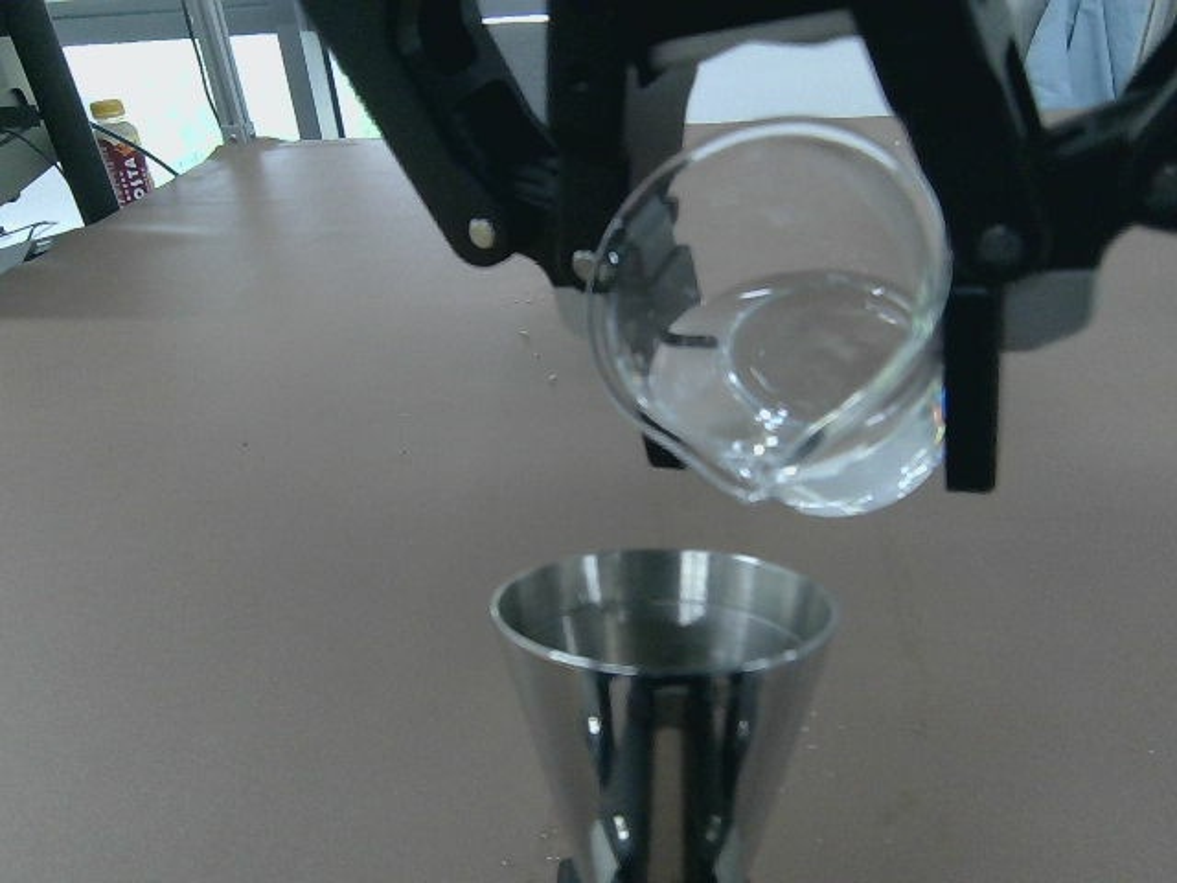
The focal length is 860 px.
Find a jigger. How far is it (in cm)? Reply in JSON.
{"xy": [631, 736], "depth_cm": 10.4}
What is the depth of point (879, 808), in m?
0.276
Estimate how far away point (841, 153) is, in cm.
13.8
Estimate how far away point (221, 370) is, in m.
0.574
